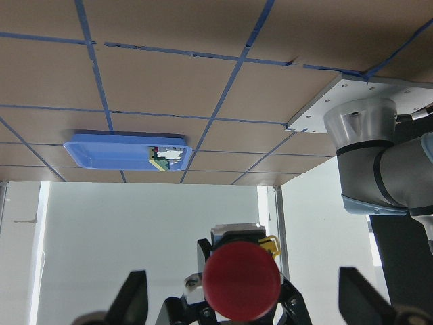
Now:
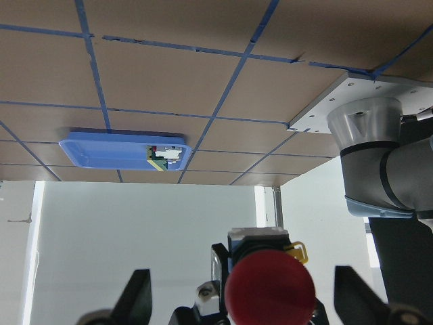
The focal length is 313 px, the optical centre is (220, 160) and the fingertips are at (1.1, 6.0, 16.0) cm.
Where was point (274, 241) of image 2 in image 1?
[251, 235]
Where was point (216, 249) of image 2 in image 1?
[200, 244]
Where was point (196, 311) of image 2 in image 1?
[184, 301]
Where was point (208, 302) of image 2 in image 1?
[194, 292]
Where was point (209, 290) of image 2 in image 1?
[195, 281]
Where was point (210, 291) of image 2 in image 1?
[196, 282]
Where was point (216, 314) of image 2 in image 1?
[201, 302]
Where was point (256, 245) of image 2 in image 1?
[233, 238]
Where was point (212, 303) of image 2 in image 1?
[197, 292]
